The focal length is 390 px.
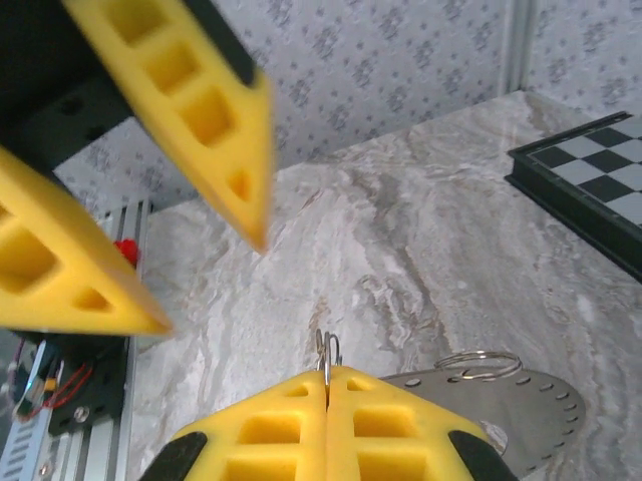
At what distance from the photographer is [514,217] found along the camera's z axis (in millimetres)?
480

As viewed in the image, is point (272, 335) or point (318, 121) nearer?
point (272, 335)

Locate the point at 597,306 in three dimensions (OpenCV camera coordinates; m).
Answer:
(0.263, 0.062, 0.371)

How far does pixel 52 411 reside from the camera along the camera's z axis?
396 millimetres

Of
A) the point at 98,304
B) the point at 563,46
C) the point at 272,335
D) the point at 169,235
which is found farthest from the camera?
the point at 563,46

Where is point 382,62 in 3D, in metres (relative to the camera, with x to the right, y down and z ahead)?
(0.105, -0.310, 0.678)

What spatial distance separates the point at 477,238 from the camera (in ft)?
1.53

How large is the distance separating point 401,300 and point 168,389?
261mm

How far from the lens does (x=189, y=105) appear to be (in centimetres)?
8.3

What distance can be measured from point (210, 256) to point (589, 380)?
1.473 ft

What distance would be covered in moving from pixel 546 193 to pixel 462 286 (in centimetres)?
16.7

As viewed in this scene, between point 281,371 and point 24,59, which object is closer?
point 24,59

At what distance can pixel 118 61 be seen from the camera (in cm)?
7.9

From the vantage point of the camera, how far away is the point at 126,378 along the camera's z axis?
1.373 feet

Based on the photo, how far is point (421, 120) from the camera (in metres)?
0.77

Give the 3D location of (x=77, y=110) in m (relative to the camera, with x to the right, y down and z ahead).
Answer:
(-0.076, -0.040, 0.120)

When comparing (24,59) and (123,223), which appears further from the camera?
(123,223)

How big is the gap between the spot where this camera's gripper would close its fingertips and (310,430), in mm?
29

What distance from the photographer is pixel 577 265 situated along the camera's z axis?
411 mm

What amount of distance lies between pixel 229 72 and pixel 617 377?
1.261 feet

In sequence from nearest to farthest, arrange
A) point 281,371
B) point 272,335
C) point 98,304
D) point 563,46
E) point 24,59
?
point 98,304 < point 24,59 < point 281,371 < point 272,335 < point 563,46

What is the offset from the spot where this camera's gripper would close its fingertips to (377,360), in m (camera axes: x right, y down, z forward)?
(0.052, 0.080, 0.283)

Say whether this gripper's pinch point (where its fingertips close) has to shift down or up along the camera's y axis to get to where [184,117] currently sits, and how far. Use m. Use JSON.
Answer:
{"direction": "up", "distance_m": 0.062}

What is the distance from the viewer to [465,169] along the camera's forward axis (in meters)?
0.57

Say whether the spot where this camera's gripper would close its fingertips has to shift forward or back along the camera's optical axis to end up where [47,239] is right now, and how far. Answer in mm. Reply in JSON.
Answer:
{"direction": "back", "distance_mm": 19}

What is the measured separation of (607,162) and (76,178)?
765 mm

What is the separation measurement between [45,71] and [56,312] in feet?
0.24
